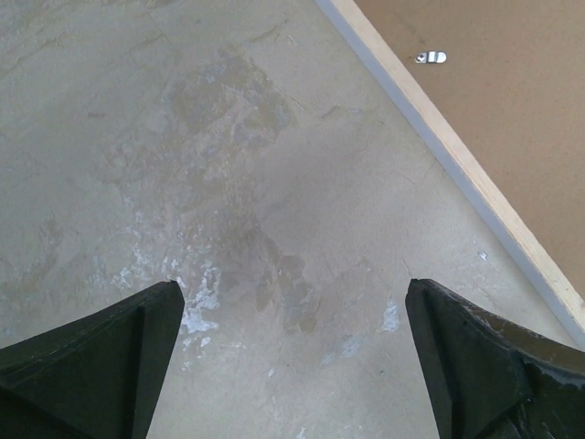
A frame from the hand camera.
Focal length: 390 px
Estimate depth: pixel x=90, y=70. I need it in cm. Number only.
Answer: 30.1
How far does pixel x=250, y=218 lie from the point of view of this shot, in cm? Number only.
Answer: 29.3
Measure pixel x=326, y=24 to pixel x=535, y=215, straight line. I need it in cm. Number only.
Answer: 22.3
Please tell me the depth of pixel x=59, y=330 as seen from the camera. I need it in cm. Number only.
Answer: 9.7
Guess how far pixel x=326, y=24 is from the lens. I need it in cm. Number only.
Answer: 30.8
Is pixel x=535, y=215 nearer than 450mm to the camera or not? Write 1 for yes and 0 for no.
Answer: 1
